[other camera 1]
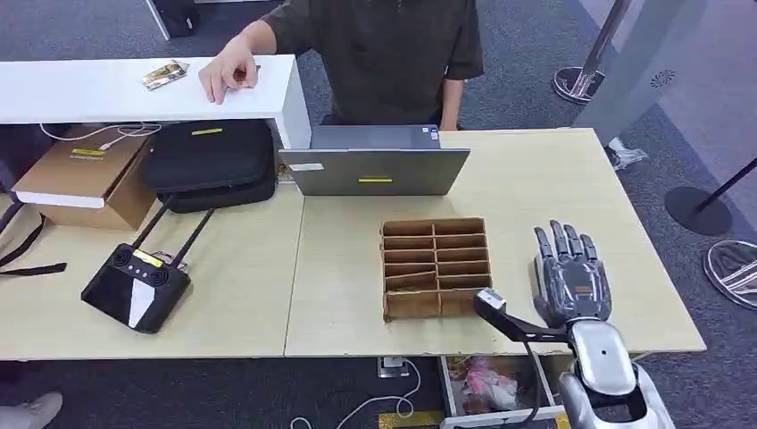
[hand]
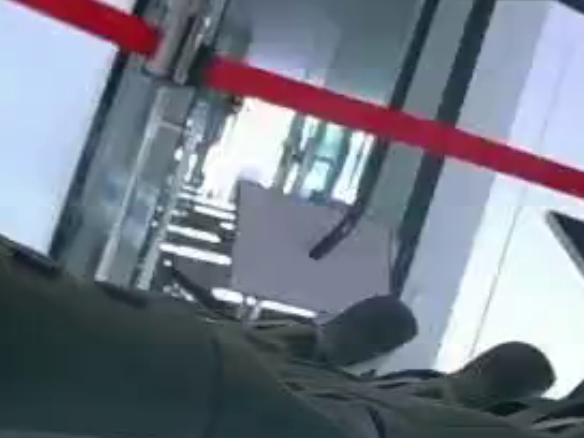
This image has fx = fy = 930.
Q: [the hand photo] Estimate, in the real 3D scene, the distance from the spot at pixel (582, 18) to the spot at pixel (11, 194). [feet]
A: 7.1
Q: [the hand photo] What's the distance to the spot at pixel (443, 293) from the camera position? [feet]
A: 12.1
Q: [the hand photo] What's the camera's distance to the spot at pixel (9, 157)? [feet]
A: 10.2
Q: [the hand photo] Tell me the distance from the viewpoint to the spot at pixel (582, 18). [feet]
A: 11.7
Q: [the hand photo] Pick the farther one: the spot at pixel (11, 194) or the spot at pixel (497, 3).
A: spot at pixel (497, 3)
